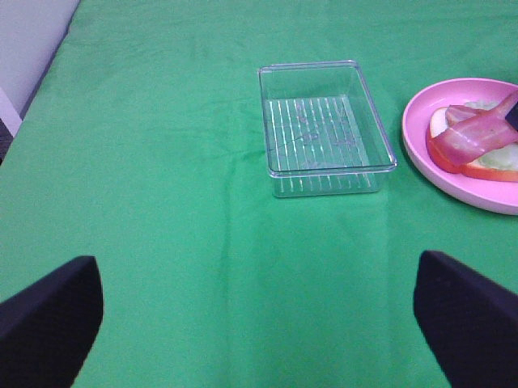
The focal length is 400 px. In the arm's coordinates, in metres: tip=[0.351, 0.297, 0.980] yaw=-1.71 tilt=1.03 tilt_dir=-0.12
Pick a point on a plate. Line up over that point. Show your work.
Plate: at (497, 197)
Going straight down, the gripper lands: below the image
Error right in the image ≈ 0.260 m
Error up in the image ≈ 0.203 m
Image right, in the arm's axes = (cos(yaw), sin(yaw)) = (cos(-1.71), sin(-1.71)) = (-0.139, -0.990)
Image up, in the arm's axes = (-sin(yaw), cos(yaw)) = (0.990, -0.139)
Move = error right × image right + error up × image up = 0.260 × (-0.139, -0.990) + 0.203 × (0.990, -0.139) = (0.165, -0.286) m
New position = tip + move = (0.351, 0.297) + (0.165, -0.286) = (0.516, 0.011) m
Length of the move = √(0.165² + (-0.286)²) = 0.330 m
Lined up already (within 0.02 m)? 0.330 ≥ 0.02, so no
